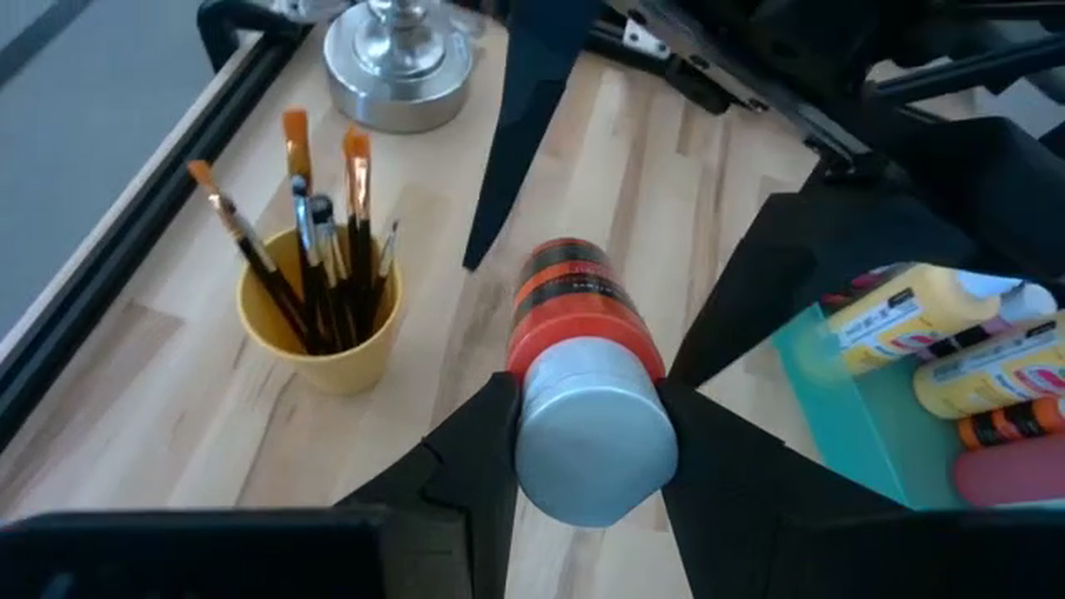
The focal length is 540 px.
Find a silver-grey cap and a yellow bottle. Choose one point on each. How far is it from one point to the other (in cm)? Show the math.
Silver-grey cap: pixel (596, 438), depth ≈ 8.5 cm
Yellow bottle: pixel (1007, 371), depth ≈ 37.7 cm
Difference across the image ≈ 32.5 cm
Depth difference = 37.7 - 8.5 = 29.2 cm
Distance = √(difference across the image² + depth difference²) = √(32.5² + 29.2²) = 43.7 cm
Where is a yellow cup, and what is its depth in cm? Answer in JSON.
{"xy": [345, 365], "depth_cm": 28.4}
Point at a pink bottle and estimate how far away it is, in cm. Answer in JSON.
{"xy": [1010, 473], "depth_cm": 38.3}
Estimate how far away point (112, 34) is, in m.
1.472
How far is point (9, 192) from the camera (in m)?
1.227
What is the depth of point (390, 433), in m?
0.357
